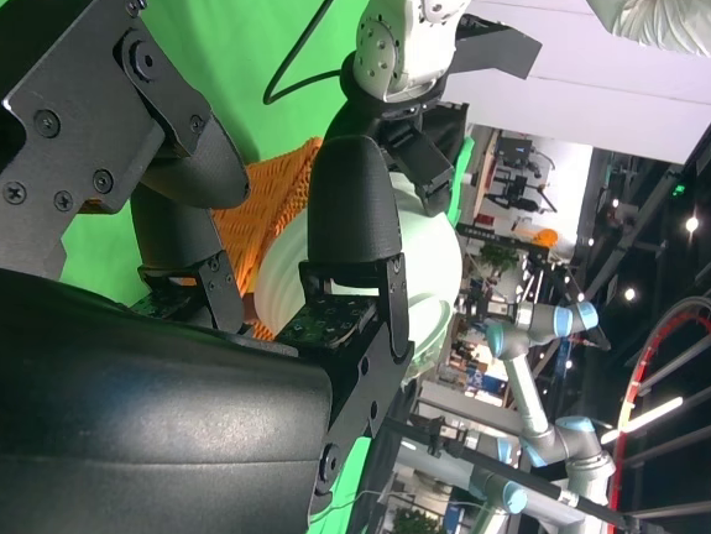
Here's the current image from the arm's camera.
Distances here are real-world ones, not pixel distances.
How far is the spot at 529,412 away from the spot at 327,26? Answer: 4.5ft
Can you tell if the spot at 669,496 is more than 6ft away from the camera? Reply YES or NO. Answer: YES
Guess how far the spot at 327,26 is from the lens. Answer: 2.0ft
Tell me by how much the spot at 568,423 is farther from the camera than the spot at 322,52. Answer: 3.3ft
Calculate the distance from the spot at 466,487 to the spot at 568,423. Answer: 1.3ft
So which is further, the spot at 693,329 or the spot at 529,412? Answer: the spot at 693,329
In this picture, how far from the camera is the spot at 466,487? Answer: 5.0ft
